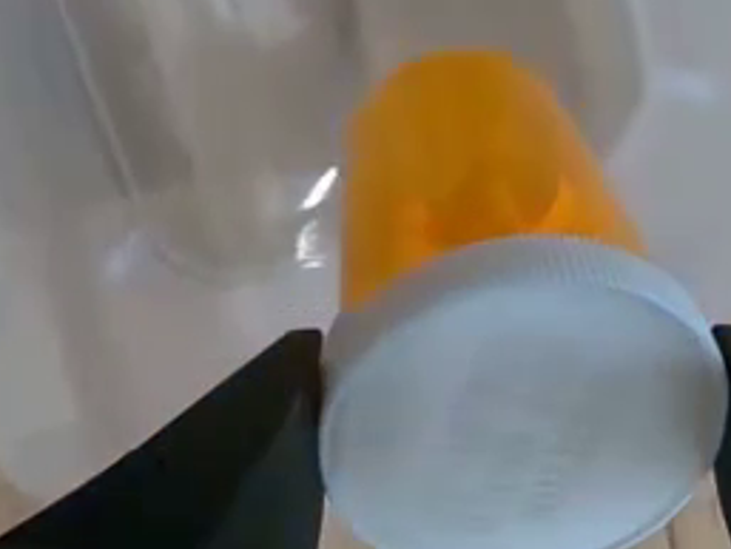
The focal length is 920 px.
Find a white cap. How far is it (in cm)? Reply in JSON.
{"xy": [524, 368], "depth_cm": 9.3}
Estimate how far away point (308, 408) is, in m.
0.090
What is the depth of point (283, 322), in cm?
21.1
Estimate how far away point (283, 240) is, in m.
0.207
